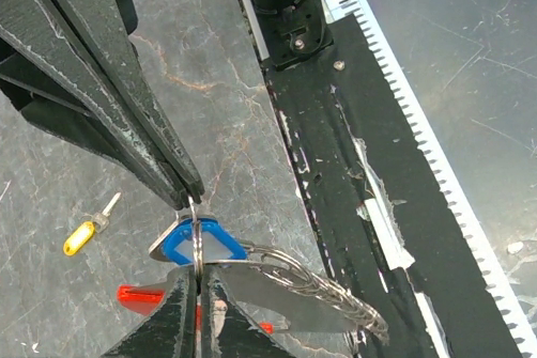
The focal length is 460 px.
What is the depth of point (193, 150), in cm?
52.9
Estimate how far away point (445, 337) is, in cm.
36.0
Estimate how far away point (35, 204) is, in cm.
59.8
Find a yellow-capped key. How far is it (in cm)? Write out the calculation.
Position in the image: (95, 223)
Endpoints: (63, 251), (114, 207)
Size in pixels = √((114 − 63)² + (251 − 207)²) = 67 px
Actual size ≈ 8.0 cm
Distance = focal length × actual size / size in pixels = 460 × 8.0 / 67 = 54.9 cm
